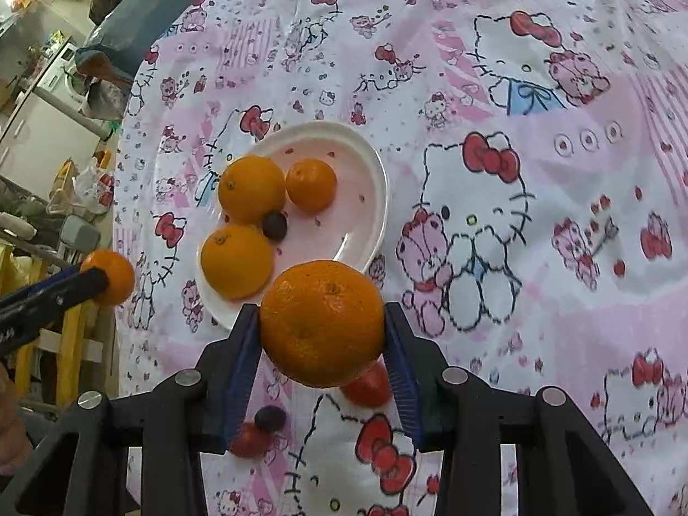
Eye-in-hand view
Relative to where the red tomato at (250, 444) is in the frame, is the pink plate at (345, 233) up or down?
up
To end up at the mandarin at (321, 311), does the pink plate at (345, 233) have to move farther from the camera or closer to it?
closer
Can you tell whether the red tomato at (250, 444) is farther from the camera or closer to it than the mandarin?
farther
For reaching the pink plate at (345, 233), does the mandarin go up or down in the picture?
up
